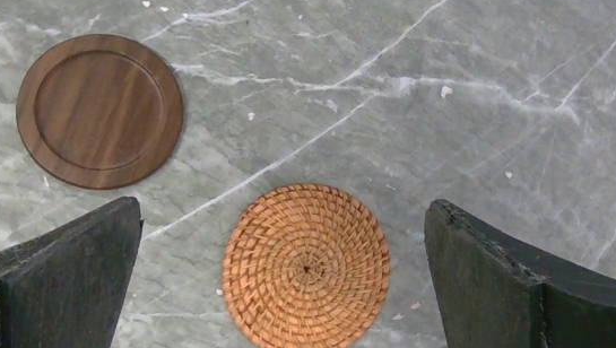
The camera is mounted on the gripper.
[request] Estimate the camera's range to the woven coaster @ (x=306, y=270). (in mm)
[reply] 306
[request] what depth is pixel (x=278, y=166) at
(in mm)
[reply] 309
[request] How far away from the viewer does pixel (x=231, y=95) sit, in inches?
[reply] 11.9
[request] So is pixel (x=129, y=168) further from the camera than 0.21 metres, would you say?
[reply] yes
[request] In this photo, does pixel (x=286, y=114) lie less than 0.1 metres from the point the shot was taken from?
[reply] no
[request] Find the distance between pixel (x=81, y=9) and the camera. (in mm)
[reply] 281
